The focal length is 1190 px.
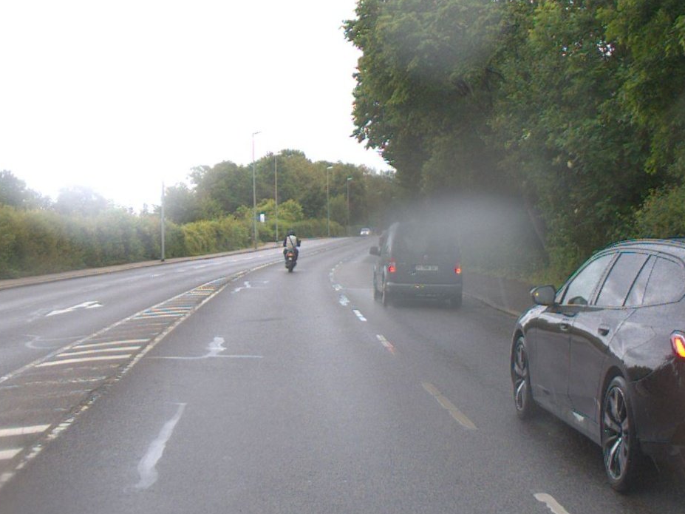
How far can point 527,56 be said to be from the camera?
3178 cm

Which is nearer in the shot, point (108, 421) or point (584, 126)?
point (108, 421)

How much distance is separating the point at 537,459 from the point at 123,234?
5713 centimetres

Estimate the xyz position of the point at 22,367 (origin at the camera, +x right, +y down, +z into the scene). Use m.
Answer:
(-3.67, 1.21, 13.56)

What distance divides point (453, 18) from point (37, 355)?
2079cm

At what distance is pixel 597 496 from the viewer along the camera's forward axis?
7.27 meters

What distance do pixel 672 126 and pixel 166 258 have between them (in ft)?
183

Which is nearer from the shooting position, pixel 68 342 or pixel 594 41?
pixel 68 342

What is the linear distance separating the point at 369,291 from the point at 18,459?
58.5 feet

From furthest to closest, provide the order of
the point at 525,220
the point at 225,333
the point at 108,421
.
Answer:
1. the point at 525,220
2. the point at 225,333
3. the point at 108,421

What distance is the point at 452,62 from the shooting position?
33705 mm

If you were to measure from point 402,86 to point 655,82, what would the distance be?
15.4 m

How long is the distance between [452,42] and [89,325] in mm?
16897

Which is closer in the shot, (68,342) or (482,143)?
(68,342)

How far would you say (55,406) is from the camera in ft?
34.0

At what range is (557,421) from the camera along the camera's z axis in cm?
968

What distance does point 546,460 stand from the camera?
849 cm

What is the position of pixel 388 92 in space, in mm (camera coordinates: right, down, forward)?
(1439, -4968, 37869)

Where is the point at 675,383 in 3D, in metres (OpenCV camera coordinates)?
(1.67, 0.61, 6.10)

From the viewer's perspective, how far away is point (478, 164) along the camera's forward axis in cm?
4070

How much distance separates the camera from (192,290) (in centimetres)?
3160

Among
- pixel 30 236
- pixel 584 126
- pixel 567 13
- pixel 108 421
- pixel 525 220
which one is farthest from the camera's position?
pixel 30 236

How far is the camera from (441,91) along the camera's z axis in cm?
3691
